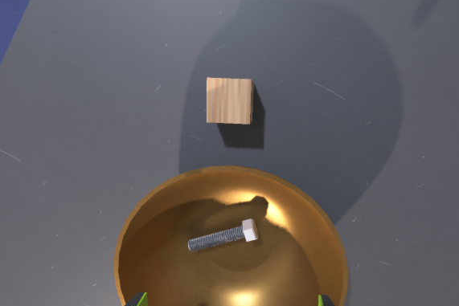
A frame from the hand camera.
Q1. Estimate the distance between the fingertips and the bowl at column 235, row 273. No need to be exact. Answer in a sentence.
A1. The bowl lies roughly 0.09 m from the fingertips.

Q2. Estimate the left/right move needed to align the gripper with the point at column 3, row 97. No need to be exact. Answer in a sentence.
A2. The off-center distance of the point at column 3, row 97 from the gripper centerline is 0.19 m to the left.

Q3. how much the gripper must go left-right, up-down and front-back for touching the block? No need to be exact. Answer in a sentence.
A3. Measured from the fingertips in the gripper frame, the block lies 0.01 m to the left, 0.11 m up and 0.06 m forward.

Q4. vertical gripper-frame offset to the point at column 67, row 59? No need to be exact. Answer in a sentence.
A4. In the gripper's frame, the point at column 67, row 59 sits relative to its pointing line, up or down, at 0.14 m up.

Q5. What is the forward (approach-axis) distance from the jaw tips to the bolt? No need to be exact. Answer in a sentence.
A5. Along the tool axis, the bolt sits beyond the tool tip by 0.07 m.

